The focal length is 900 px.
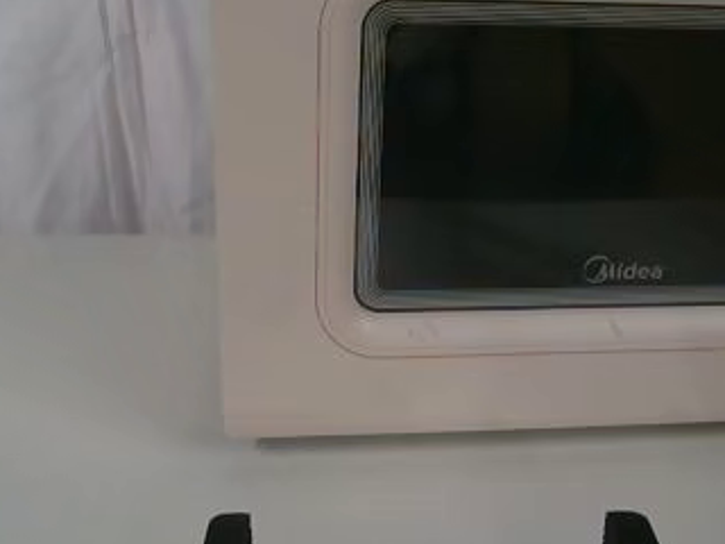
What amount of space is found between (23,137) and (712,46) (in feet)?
1.654

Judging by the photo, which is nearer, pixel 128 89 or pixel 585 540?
pixel 585 540

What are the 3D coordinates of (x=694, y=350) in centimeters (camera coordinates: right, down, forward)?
(14.5, 3.4, 39.2)

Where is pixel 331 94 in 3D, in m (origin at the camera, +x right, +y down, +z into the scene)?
(-0.011, -0.066, 0.328)

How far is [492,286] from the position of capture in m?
0.376

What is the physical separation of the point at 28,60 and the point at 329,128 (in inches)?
15.62

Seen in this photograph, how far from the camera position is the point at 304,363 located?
0.372 m

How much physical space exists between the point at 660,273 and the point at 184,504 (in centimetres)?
22.3

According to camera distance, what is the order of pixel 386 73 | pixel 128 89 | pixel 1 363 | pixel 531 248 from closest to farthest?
pixel 386 73 → pixel 531 248 → pixel 1 363 → pixel 128 89

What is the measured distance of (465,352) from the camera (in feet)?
1.243

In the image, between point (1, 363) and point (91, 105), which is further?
point (91, 105)

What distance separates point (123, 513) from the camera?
37.1 centimetres

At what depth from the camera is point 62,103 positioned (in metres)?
0.658

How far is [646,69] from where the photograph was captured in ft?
1.127

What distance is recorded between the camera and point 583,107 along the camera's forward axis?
0.348m

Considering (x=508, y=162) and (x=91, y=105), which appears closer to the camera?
(x=508, y=162)

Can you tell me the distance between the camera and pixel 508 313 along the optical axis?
37.9 centimetres

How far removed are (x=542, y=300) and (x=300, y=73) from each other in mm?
142

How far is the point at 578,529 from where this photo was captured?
0.362 metres

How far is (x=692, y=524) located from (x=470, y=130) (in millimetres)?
183

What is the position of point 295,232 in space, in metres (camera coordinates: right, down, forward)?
(-0.026, -0.016, 0.347)

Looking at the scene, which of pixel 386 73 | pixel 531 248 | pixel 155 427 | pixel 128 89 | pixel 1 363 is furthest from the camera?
pixel 128 89

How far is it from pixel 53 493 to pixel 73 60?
0.370m
